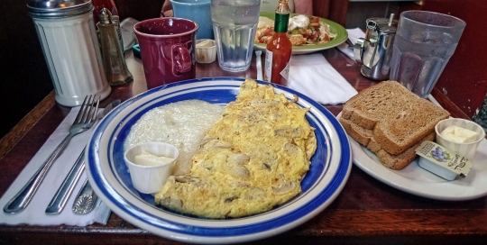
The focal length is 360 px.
- straight-line distance the toast slice at pixel (393, 115) to the drinking glass at pixel (423, 49): 13.7 cm
- less depth (the drinking glass at pixel (423, 49) vs the spot at pixel (70, 157)): The spot at pixel (70, 157)
- the fork at pixel (42, 171) observed depth: 33.8 cm
- closer: the toast slice at pixel (393, 115) or the spot at pixel (222, 58): The toast slice at pixel (393, 115)
